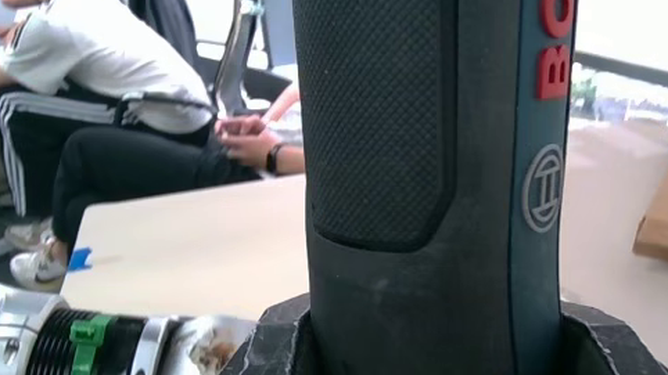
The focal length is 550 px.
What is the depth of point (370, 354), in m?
0.07
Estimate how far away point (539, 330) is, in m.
0.07
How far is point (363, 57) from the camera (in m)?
0.06
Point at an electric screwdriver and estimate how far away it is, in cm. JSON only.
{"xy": [434, 25], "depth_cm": 5.8}
